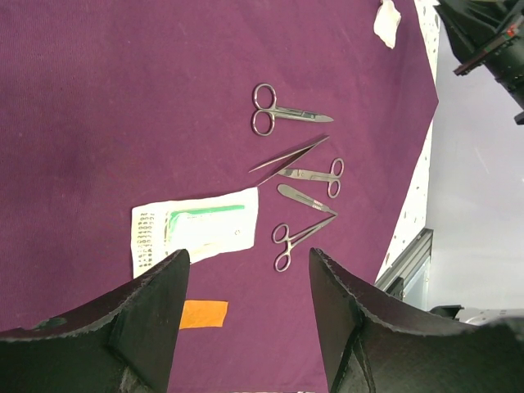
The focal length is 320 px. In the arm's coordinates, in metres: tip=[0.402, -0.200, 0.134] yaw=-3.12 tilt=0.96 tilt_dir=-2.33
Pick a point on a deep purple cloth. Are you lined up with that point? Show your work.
Deep purple cloth: at (126, 106)
Spot straight below the gripper: (138, 207)
Offset right in the picture: about -0.003 m
Offset up in the picture: about 0.070 m
Picture right, in the arm's axes = (cos(yaw), sin(yaw)) = (cos(-3.12), sin(-3.12)) = (-1.000, -0.022)
Picture up, in the arm's axes = (-sin(yaw), cos(yaw)) = (0.022, -1.000)
Move = offset right * picture right + offset up * picture up = -0.003 * (-1.000, -0.022) + 0.070 * (0.022, -1.000) = (0.005, -0.070) m
Target = tip + move = (0.402, -0.200) + (0.005, -0.070) = (0.407, -0.270) m
Length of the move = sqrt(0.005^2 + (-0.070)^2) = 0.070 m
Lined up (within 0.02 m)? 0.070 >= 0.02, so no
